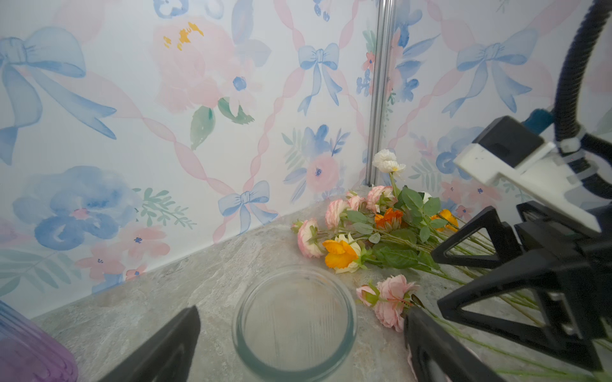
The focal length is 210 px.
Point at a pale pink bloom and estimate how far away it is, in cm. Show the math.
Position in the image: (381, 190)
Edges: (366, 206), (392, 190)
Size in pixels = sqrt((392 - 366)^2 + (206 - 190)^2) = 31 px
Real size: about 7.7 cm
Distance from the camera = focal length * real size / size in pixels = 210 * 7.7 / 31 = 52.2 cm
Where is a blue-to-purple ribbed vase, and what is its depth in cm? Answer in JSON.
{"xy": [47, 368], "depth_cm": 24.9}
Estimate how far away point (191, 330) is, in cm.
8.6
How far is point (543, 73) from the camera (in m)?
0.447
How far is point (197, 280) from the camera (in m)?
0.416
